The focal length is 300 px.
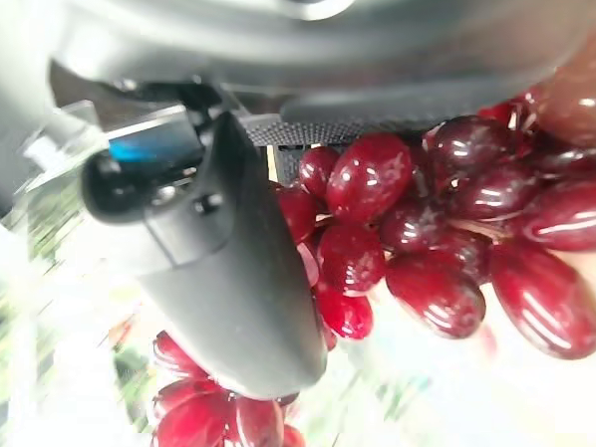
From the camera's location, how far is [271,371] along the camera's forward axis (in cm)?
7.4

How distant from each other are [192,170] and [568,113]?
9.9 centimetres

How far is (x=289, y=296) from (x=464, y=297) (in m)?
0.061

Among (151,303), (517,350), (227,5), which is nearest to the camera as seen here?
(227,5)

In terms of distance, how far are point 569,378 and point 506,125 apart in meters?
0.132

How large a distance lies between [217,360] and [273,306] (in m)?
0.020

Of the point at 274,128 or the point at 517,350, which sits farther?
the point at 517,350

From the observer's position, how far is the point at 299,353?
7.6 centimetres

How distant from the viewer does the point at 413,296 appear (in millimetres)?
96

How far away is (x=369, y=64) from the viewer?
1.86 inches

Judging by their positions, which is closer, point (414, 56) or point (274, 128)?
point (414, 56)

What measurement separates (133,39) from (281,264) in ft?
0.152

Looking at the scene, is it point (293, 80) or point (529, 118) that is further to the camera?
point (529, 118)

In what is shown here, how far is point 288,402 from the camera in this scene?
0.348ft

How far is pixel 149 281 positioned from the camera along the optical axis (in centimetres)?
5.6

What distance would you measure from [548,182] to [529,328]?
0.043 meters

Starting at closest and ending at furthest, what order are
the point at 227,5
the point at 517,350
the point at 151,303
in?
the point at 227,5, the point at 151,303, the point at 517,350

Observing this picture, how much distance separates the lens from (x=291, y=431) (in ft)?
0.372

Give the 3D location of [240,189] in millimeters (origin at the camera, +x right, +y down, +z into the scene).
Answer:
(-11, -7, 58)

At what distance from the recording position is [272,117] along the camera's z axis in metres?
0.064

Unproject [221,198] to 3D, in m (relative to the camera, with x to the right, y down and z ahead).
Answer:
(-0.014, -0.005, 0.054)

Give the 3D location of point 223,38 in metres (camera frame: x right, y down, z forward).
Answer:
(-0.010, -0.026, 0.042)

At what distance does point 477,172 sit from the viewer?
0.307ft
